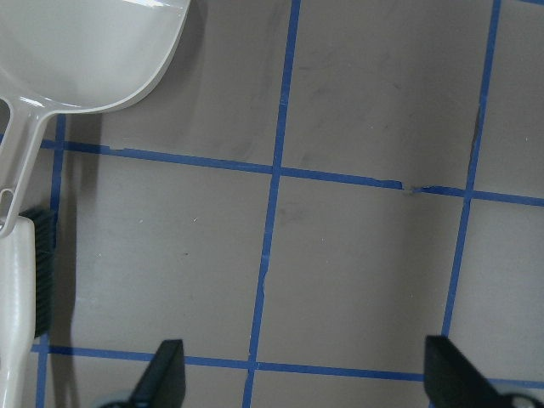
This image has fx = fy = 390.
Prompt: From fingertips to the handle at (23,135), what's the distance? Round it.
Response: ~35 cm

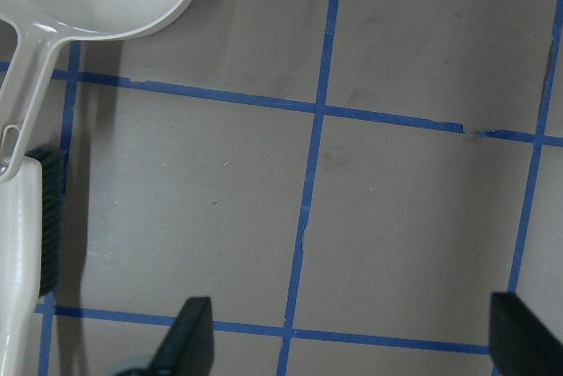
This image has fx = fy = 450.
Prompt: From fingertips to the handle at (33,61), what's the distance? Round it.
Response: ~35 cm

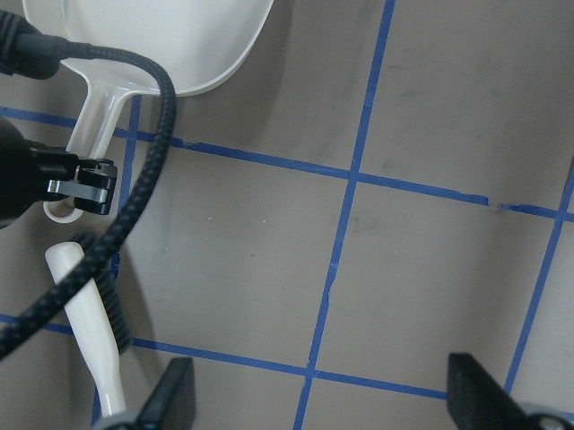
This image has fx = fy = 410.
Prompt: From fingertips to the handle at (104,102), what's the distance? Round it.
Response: ~33 cm

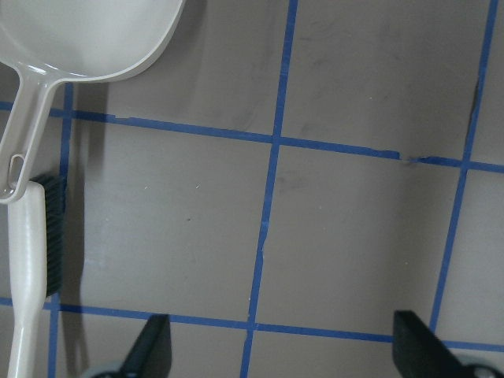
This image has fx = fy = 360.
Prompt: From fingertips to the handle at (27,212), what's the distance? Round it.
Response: ~34 cm

